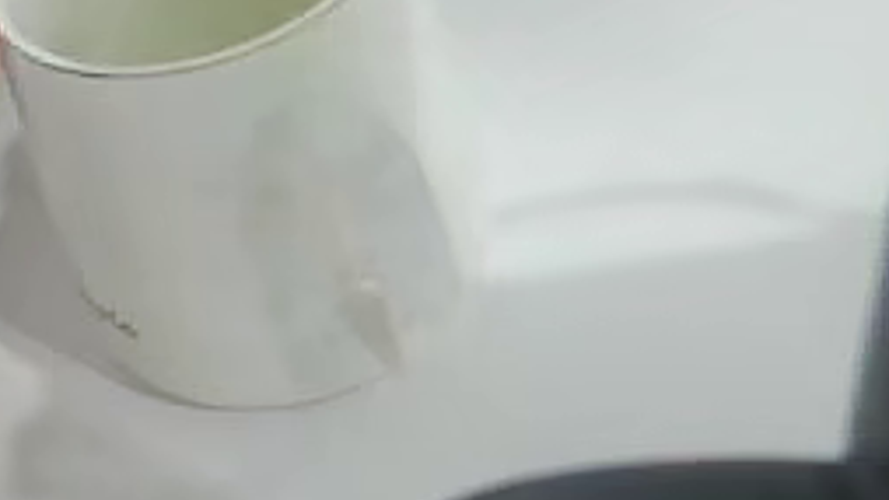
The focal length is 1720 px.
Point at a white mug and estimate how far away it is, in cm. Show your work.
Pixel: (246, 131)
Edges: (41, 179), (444, 61)
Apparent size = sqrt((444 - 41)^2 + (179 - 61)^2) = 420 px
Real size: about 8.1 cm
Distance = focal length * real size / apparent size = 1720 * 8.1 / 420 = 33.2 cm
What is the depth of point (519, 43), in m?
0.424
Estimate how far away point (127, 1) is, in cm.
35.8
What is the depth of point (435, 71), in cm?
33.5
